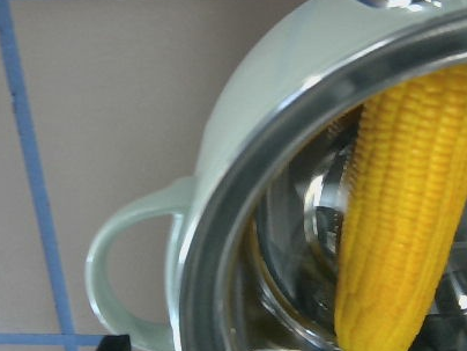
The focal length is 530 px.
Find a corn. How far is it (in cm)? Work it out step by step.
Position in the image: (424, 128)
Edges: (348, 205), (453, 234)
Size in pixels = √((453 - 348)² + (234 - 205)²) = 109 px
Real size ≈ 4.5 cm
Distance from the camera = focal length · real size / size in pixels = 530 · 4.5 / 109 = 21.9 cm
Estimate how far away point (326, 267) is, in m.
0.28
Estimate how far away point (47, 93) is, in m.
0.31
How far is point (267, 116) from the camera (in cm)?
16.4
